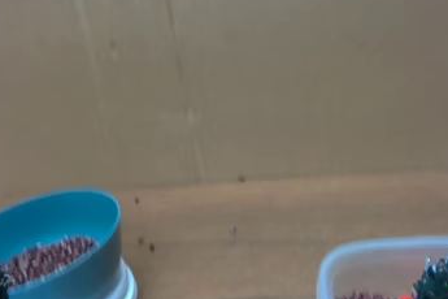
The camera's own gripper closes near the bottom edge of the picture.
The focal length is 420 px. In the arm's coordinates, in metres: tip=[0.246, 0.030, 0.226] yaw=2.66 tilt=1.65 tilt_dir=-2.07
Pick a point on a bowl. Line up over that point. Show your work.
Bowl: pixel (79, 212)
Where the gripper would land: below the picture
Offset right in the picture ~ -0.176 m
Offset up in the picture ~ 0.335 m
Picture right, in the arm's axes = (cos(yaw), sin(yaw)) = (cos(2.66), sin(2.66)) = (-0.886, 0.463)
Picture up, in the arm's axes = (-sin(yaw), cos(yaw)) = (-0.463, -0.886)
Move = offset right * picture right + offset up * picture up = -0.176 * (-0.886, 0.463) + 0.335 * (-0.463, -0.886) = (0.001, -0.378) m
Goal = tip + move = (0.246, 0.030) + (0.001, -0.378) = (0.247, -0.348) m
Distance to move = sqrt(0.001**2 + (-0.378)**2) = 0.378 m
Already lined up (within 0.02 m)? 0.378 >= 0.02, so no
